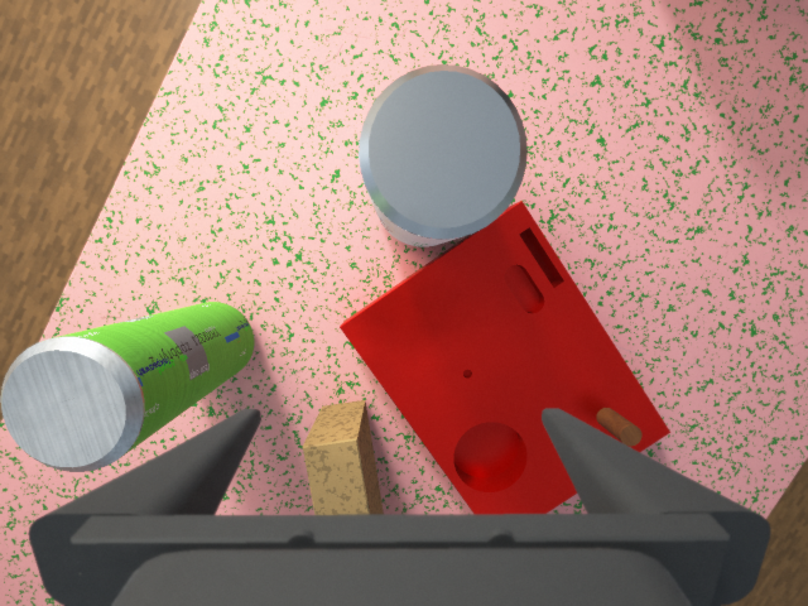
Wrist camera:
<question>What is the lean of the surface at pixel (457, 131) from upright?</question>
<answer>90°.</answer>
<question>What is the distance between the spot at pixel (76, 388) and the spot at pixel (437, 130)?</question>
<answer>164 millimetres.</answer>
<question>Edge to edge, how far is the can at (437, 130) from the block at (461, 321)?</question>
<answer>5 millimetres.</answer>
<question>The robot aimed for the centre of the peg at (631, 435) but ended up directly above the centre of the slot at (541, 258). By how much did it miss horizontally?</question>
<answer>114 millimetres.</answer>
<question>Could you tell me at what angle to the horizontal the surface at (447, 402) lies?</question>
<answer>0°.</answer>
